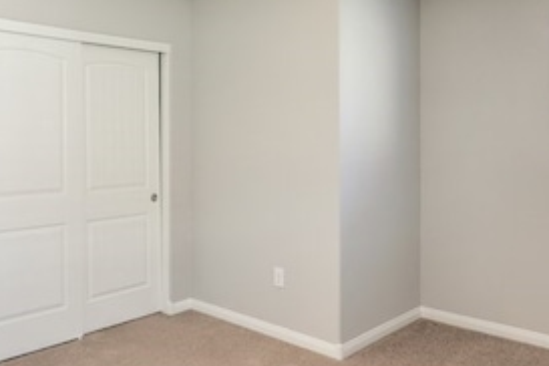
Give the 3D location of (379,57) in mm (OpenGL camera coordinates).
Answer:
(678, 847, -3786)

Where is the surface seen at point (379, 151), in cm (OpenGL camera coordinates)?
(68, 22, -383)

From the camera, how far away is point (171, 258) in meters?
4.27

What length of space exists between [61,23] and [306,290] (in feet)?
7.71

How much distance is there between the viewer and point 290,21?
11.9 feet

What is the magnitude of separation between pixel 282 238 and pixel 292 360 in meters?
0.78

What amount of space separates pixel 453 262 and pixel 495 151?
848mm

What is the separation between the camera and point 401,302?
4144mm

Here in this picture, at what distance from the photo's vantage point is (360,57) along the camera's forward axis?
361 centimetres

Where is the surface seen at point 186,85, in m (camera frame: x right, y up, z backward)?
(-0.71, 0.77, -4.30)

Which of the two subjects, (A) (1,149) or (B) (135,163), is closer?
(A) (1,149)

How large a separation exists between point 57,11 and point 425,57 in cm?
262

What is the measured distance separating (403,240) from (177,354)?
1775 mm

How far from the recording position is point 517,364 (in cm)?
351

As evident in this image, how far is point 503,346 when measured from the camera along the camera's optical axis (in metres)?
3.81

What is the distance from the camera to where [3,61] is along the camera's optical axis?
318 cm

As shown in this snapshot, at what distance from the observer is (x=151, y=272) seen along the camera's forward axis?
4.24 meters

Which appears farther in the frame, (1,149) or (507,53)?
(507,53)

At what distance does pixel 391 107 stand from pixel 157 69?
5.72 feet

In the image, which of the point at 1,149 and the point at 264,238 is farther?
the point at 264,238

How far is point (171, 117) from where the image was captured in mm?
4210
